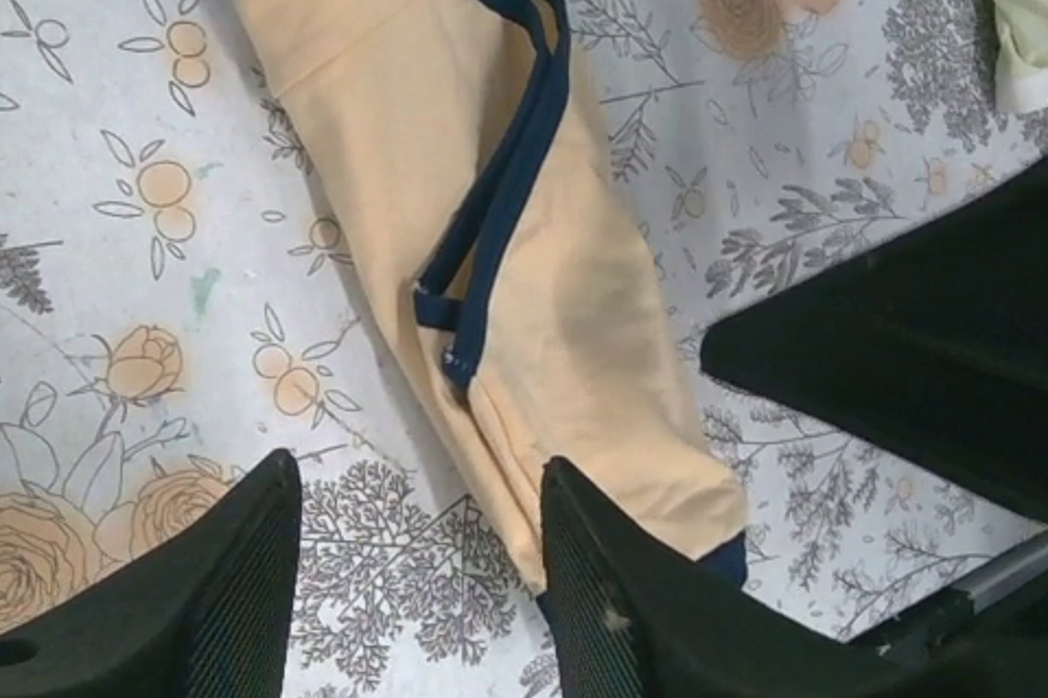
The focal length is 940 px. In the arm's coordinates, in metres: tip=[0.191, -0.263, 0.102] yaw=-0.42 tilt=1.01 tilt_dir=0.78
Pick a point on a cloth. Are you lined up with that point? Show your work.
Cloth: pixel (416, 60)
Where the gripper would land if lowered vertically: (235, 441)
Gap right in the image ≈ 0.038 m
Gap up in the image ≈ 0.095 m
Image right, in the arm's axes = (cos(yaw), sin(yaw)) = (cos(-0.42), sin(-0.42)) = (0.913, -0.408)
Image up, in the arm's axes = (-sin(yaw), cos(yaw)) = (0.408, 0.913)
Move = gap right * image right + gap up * image up = 0.038 * (0.913, -0.408) + 0.095 * (0.408, 0.913) = (0.073, 0.071) m
Target = tip + move = (0.191, -0.263) + (0.073, 0.071) = (0.264, -0.192) m
Distance to move = sqrt(0.073^2 + 0.071^2) = 0.102 m
Lined up (within 0.02 m)? 0.102 >= 0.02, so no
